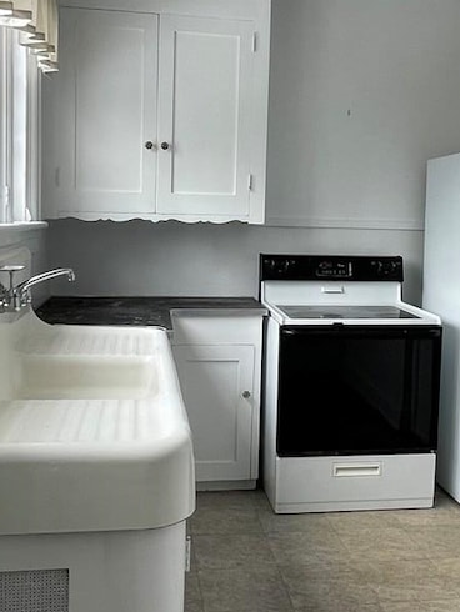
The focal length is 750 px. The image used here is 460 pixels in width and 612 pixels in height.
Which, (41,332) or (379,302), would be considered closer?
(41,332)

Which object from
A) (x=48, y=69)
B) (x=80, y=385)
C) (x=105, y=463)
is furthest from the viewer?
(x=48, y=69)

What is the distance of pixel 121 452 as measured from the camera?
115 cm

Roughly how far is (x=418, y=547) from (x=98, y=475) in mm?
2167

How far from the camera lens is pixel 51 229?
3.62m

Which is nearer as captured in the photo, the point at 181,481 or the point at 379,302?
the point at 181,481

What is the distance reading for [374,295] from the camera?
3773 mm

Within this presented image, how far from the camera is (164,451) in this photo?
3.82 ft

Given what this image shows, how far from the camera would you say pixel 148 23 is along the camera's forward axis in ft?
10.6

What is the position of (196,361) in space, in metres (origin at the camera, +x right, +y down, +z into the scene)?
(-0.14, 0.25, 3.37)

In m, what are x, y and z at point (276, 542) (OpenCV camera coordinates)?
(0.19, 0.93, 2.99)

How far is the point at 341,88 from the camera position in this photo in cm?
373

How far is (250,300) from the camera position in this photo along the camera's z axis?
3.64 metres

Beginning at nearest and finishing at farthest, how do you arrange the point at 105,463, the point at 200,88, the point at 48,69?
the point at 105,463 → the point at 48,69 → the point at 200,88

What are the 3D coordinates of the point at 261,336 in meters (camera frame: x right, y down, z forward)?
(0.15, 0.14, 3.43)

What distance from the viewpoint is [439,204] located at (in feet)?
11.8

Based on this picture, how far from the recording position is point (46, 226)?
10.5ft

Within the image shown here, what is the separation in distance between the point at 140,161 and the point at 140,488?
2347 mm

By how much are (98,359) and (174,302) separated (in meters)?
1.36

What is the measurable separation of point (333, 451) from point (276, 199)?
1284 millimetres

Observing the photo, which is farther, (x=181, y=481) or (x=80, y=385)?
(x=80, y=385)

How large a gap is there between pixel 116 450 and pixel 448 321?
8.57ft

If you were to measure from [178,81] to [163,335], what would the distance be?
4.46 feet
